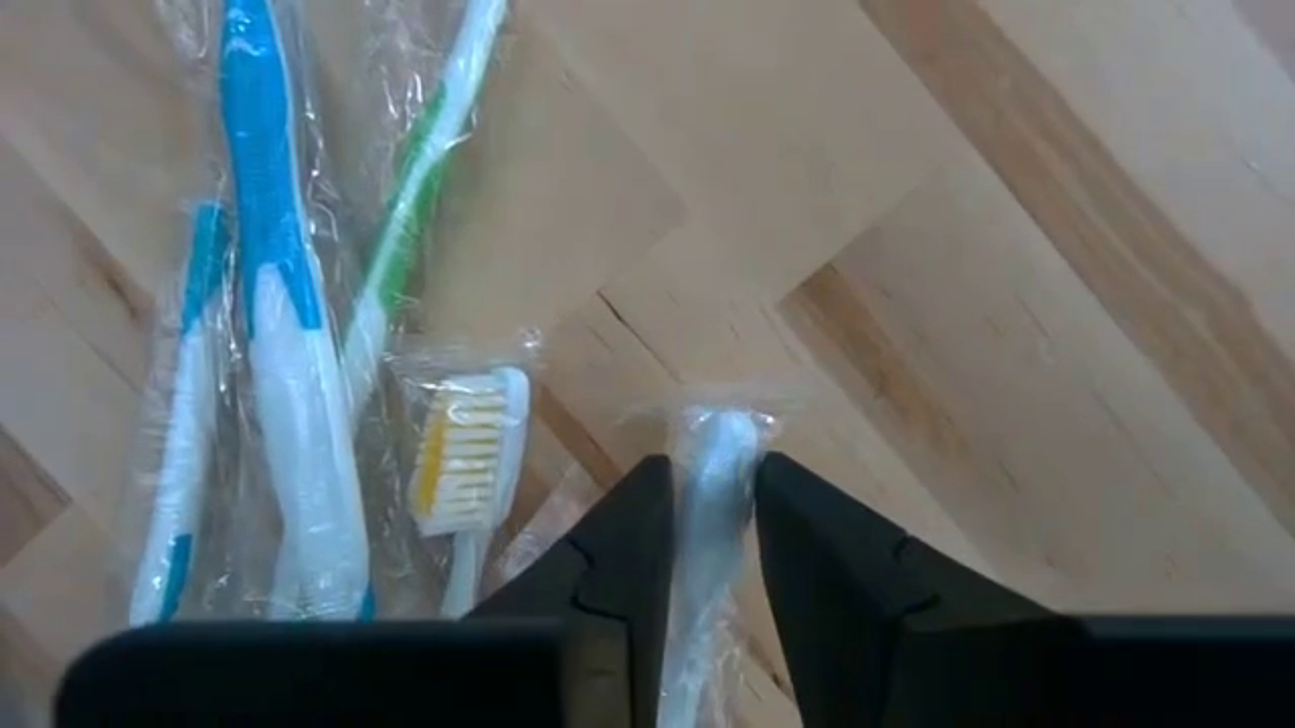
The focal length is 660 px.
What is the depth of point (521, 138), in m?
0.114
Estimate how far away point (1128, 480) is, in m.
0.112
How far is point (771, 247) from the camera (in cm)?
11.3
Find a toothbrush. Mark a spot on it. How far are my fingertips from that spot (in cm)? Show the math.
Where the fingertips would meet: at (723, 475), depth ≈ 10.9 cm
Toothbrush: at (298, 385), depth ≈ 10.1 cm
Ahead = object depth - fingertip depth = 10.1 - 10.9 = -0.8 cm
Right of the fingertips ≈ -6.7 cm
Down from the fingertips ≈ -1.5 cm
Straight-line distance = sqrt(ahead^2 + right^2 + down^2) = sqrt((-0.8)^2 + (-6.7)^2 + (-1.5)^2) = 6.9 cm
